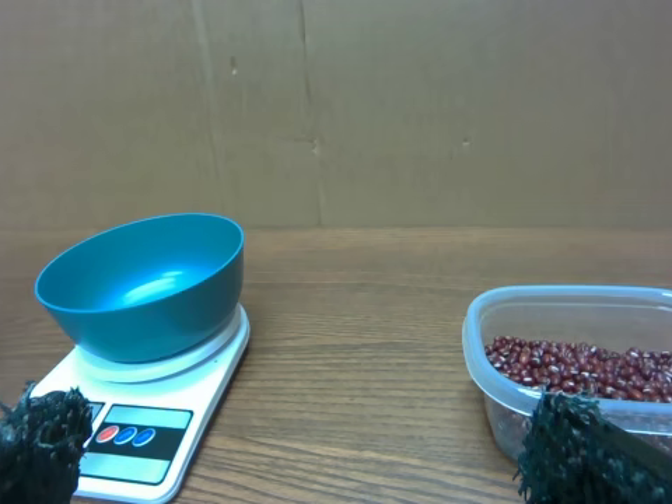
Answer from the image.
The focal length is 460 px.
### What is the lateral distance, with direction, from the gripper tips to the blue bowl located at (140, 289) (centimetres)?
Maybe 17 centimetres left.

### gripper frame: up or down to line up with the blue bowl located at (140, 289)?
Go down.

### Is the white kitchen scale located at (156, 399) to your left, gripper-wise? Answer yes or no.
yes

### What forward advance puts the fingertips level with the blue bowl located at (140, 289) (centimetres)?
Still 31 centimetres.

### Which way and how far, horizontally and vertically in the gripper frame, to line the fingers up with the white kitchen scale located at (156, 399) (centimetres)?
You'd move 12 centimetres left and 17 centimetres down.

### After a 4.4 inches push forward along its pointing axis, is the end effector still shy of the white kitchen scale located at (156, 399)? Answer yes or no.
yes

